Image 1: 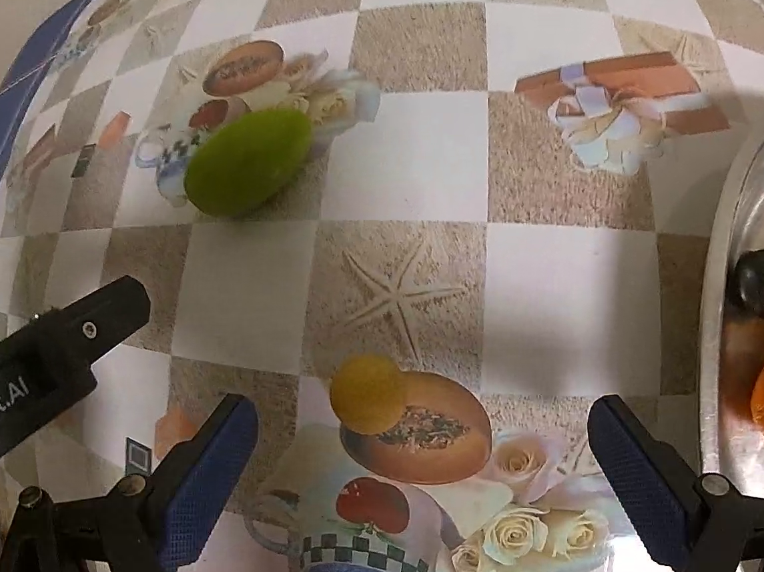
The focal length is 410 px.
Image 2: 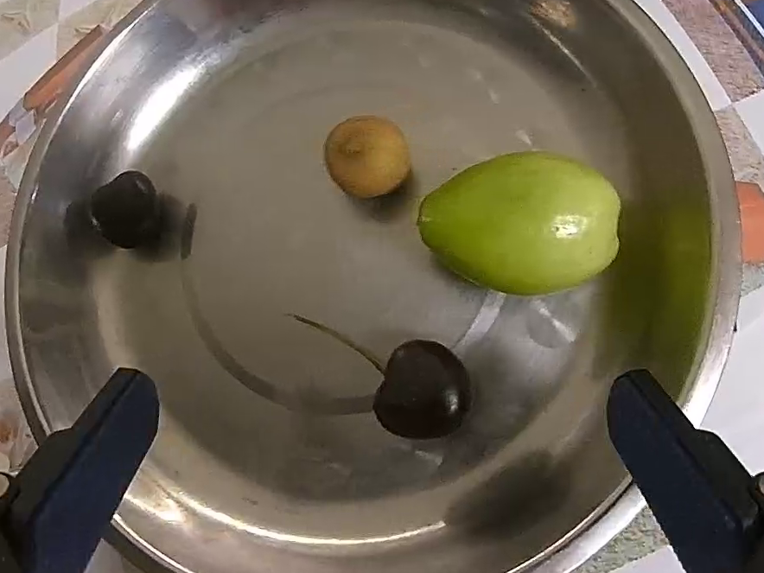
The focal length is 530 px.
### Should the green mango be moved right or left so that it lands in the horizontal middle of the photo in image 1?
Right.

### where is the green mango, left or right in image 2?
Right.

